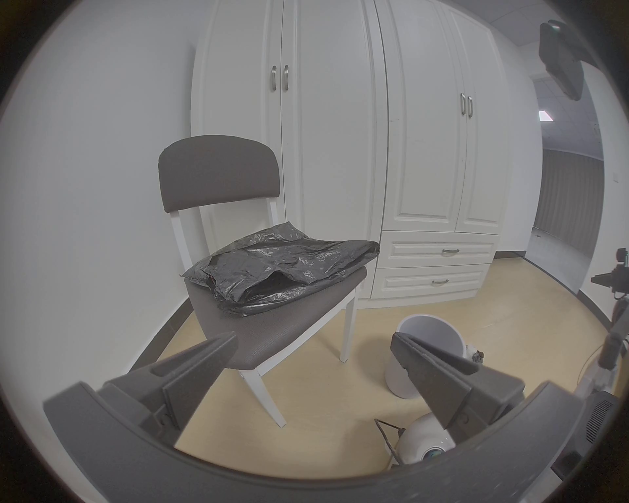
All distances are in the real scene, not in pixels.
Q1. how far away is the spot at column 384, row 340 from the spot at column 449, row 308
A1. 497 mm

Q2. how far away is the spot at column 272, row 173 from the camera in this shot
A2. 559 mm

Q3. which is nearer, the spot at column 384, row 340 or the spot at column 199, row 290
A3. The spot at column 199, row 290

